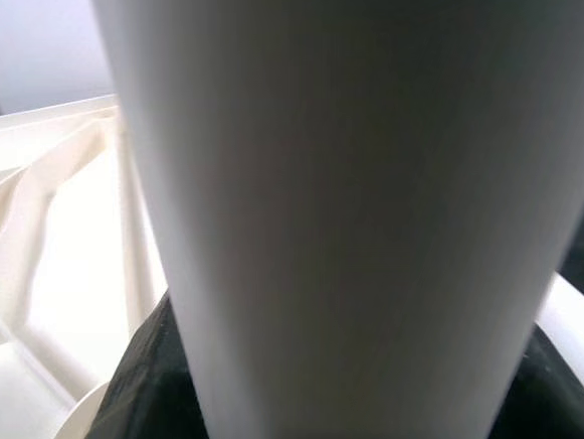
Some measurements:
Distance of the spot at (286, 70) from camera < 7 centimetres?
yes

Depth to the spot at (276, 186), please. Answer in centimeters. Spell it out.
five centimetres

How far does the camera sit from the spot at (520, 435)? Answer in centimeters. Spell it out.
six centimetres

